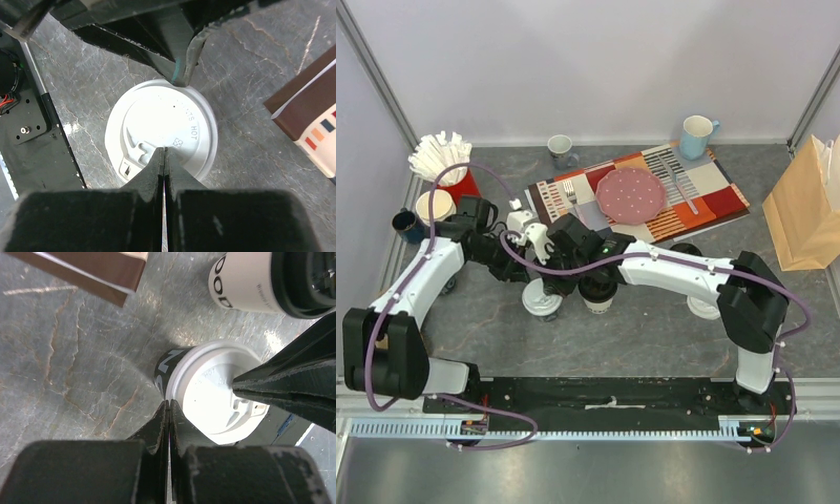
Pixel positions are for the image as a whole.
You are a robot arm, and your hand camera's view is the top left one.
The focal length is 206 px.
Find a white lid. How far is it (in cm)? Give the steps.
Pixel: (162, 131)
Opposite edges: (105, 130), (217, 130)
Span in the image = 217 - 105 = 112 px
Physical span ≈ 8.4 cm
Distance from the camera = focal length · physical span / span in the image = 206 · 8.4 / 112 = 15.5 cm
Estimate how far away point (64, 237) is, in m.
0.03
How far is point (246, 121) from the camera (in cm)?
23.2
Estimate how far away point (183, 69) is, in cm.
11.2
